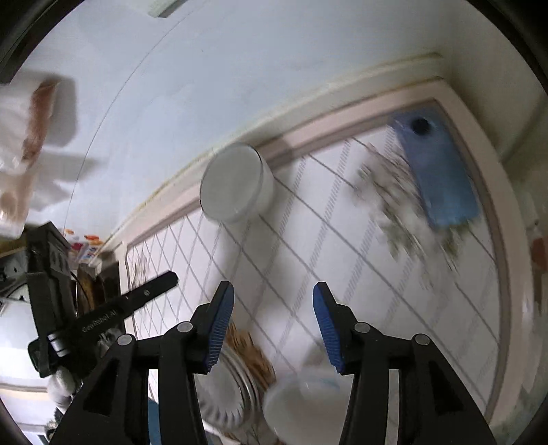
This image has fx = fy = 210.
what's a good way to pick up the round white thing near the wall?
grip it gently by its sides

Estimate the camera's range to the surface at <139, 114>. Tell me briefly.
About 21 cm from the camera.

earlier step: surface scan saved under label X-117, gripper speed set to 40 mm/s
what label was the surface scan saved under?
X-117

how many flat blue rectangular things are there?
just one

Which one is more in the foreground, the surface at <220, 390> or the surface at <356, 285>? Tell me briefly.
the surface at <356, 285>

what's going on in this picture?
a black gripper is reaching over a pale surface with a diamond line pattern, where there's a round white object and a flat dark blue rectangular one.

